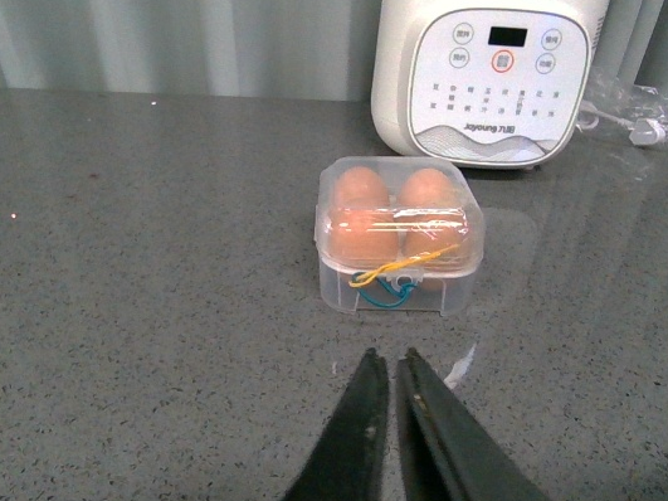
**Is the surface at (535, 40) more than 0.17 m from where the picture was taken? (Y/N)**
Y.

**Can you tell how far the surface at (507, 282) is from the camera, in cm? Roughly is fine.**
35 cm.

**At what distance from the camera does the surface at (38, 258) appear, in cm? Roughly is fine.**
35 cm.

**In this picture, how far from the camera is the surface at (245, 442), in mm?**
227 mm.

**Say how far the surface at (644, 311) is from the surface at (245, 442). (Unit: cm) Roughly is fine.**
27 cm.

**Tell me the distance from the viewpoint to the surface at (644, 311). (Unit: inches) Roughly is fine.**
13 in.

